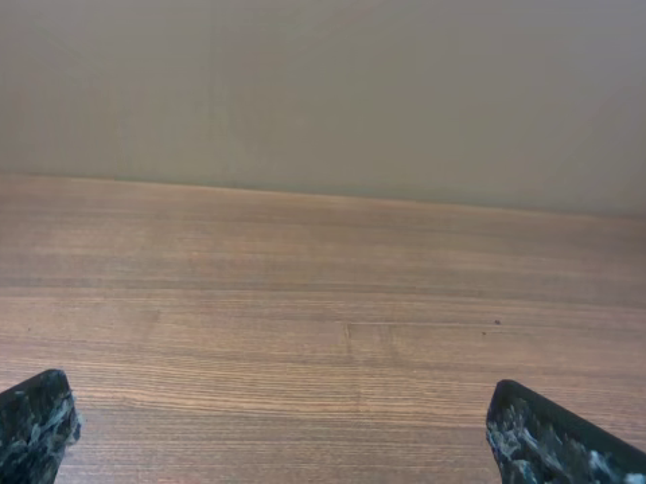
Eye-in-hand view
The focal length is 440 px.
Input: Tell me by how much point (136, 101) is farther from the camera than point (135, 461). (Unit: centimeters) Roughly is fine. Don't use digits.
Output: Thirty centimetres.
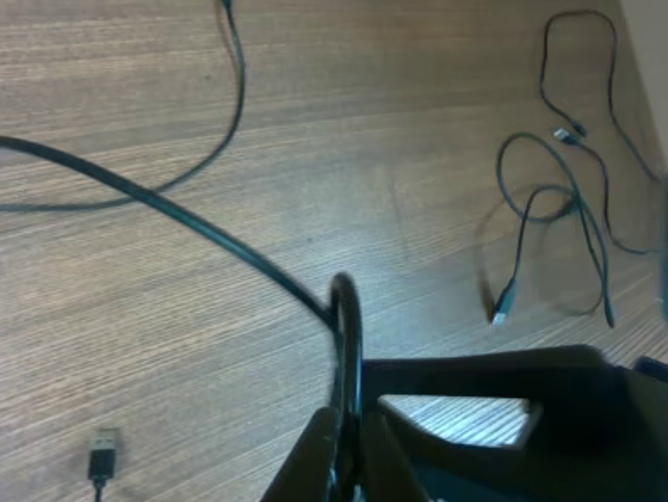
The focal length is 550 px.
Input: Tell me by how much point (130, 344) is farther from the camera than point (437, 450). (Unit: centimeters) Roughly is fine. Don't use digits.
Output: Twenty-six centimetres.
